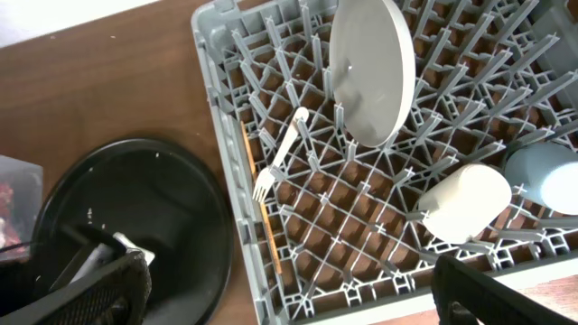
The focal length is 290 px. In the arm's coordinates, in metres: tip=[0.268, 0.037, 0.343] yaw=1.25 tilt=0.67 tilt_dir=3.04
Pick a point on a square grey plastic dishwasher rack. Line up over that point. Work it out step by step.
Square grey plastic dishwasher rack: pixel (359, 251)
Going straight down, the gripper lands at: (328, 238)
Error right in the picture ~ 0.044 m
Error up in the picture ~ -0.017 m
Picture right, in the arm's axes = (cos(yaw), sin(yaw)) = (cos(1.25), sin(1.25)) = (0.315, 0.949)
Picture up, in the arm's axes = (-sin(yaw), cos(yaw)) = (-0.949, 0.315)
Move = error right * picture right + error up * picture up = 0.044 * (0.315, 0.949) + (-0.017) * (-0.949, 0.315) = (0.030, 0.036) m
Target = tip + move = (0.268, 0.037) + (0.030, 0.036) = (0.298, 0.073) m
Distance to move = sqrt(0.030**2 + 0.036**2) = 0.047 m
Lined up to begin with (within 0.02 m)? 0.047 >= 0.02, so no
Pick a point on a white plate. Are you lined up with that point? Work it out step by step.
White plate: pixel (372, 60)
Going straight down, the gripper lands at: (328, 238)
Error right in the picture ~ 0.062 m
Error up in the picture ~ 0.206 m
Picture right, in the arm's axes = (cos(yaw), sin(yaw)) = (cos(1.25), sin(1.25)) = (0.315, 0.949)
Picture up, in the arm's axes = (-sin(yaw), cos(yaw)) = (-0.949, 0.315)
Move = error right * picture right + error up * picture up = 0.062 * (0.315, 0.949) + 0.206 * (-0.949, 0.315) = (-0.176, 0.124) m
Target = tip + move = (0.268, 0.037) + (-0.176, 0.124) = (0.092, 0.161) m
Distance to move = sqrt((-0.176)**2 + 0.124**2) = 0.215 m
Lined up (within 0.02 m)? 0.215 >= 0.02, so no
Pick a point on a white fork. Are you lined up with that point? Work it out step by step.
White fork: pixel (265, 180)
Going straight down, the gripper lands at: (328, 238)
Error right in the picture ~ -0.088 m
Error up in the picture ~ 0.083 m
Picture right, in the arm's axes = (cos(yaw), sin(yaw)) = (cos(1.25), sin(1.25)) = (0.315, 0.949)
Picture up, in the arm's axes = (-sin(yaw), cos(yaw)) = (-0.949, 0.315)
Move = error right * picture right + error up * picture up = -0.088 * (0.315, 0.949) + 0.083 * (-0.949, 0.315) = (-0.106, -0.057) m
Target = tip + move = (0.268, 0.037) + (-0.106, -0.057) = (0.162, -0.020) m
Distance to move = sqrt((-0.106)**2 + (-0.057)**2) = 0.120 m
Lined up (within 0.02 m)? 0.120 >= 0.02, so no
